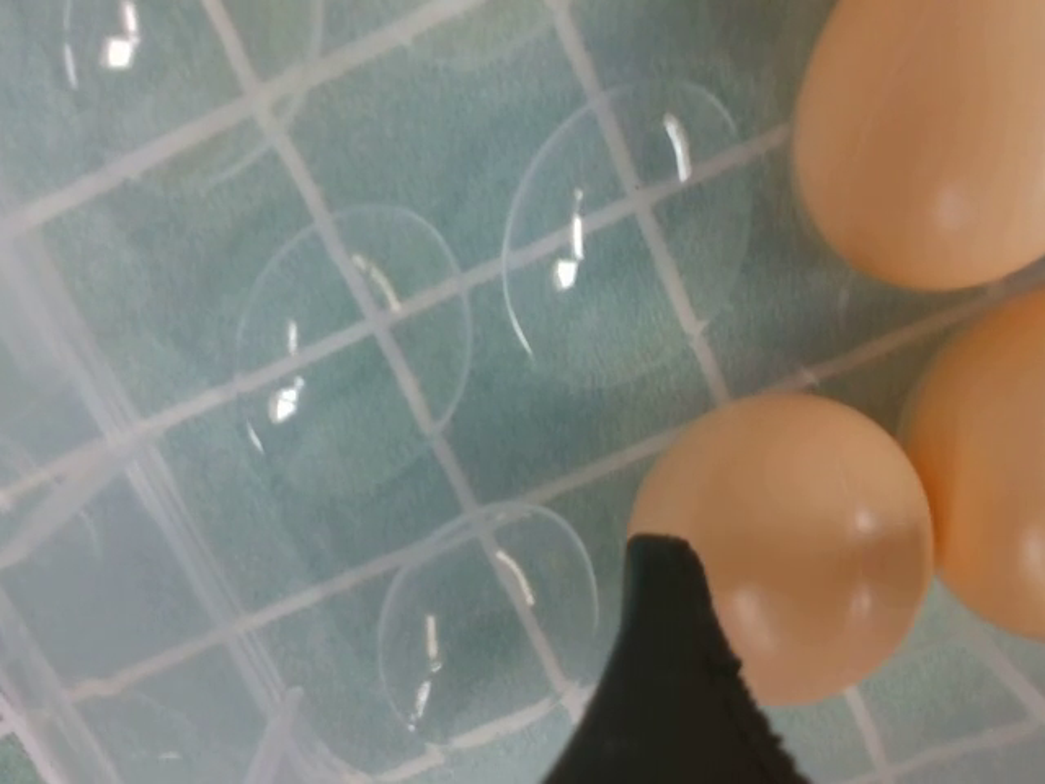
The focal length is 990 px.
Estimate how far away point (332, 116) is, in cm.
16.6
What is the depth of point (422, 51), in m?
0.164
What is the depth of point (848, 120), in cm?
13.1
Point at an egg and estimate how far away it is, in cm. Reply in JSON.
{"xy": [800, 505], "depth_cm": 13.7}
